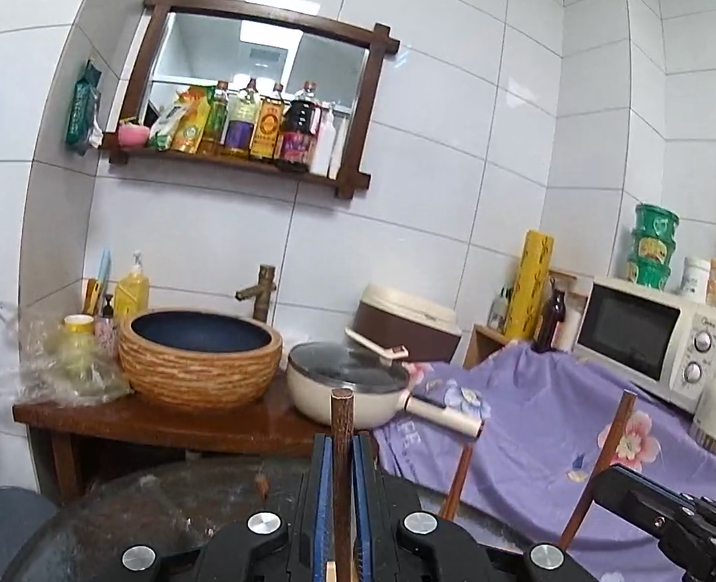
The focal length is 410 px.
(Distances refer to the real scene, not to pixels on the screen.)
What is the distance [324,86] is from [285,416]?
93.8cm

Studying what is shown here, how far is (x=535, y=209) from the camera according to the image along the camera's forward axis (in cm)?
141.3

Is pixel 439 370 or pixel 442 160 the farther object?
pixel 442 160

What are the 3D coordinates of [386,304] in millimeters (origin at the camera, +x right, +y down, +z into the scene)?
(74, 36, 1061)

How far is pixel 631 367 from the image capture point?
86.6 cm

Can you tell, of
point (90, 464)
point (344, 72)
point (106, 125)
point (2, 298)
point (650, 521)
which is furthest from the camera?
point (344, 72)

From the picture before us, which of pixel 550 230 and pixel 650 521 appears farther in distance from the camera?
pixel 550 230

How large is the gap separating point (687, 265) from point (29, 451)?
5.890 ft

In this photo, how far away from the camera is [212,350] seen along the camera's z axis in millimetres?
1005

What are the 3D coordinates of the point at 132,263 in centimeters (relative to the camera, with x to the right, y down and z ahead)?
(-63.8, -9.5, 103.6)

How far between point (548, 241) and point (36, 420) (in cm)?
145.8

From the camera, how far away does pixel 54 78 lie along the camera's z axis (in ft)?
1.836

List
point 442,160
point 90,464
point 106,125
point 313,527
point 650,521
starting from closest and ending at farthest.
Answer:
1. point 313,527
2. point 650,521
3. point 90,464
4. point 106,125
5. point 442,160

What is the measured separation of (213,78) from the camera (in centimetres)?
102.4

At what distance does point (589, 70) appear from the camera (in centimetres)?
119.6

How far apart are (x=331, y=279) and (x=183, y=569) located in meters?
1.171

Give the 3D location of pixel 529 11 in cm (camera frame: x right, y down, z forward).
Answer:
(69.2, -115.5, 126.3)

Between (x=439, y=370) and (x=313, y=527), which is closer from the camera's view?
(x=313, y=527)

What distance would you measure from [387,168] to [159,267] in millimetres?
733

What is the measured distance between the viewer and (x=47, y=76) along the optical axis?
549mm

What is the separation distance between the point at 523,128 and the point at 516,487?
1.209 metres

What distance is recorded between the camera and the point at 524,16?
1259 millimetres

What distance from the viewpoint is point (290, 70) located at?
108.5cm
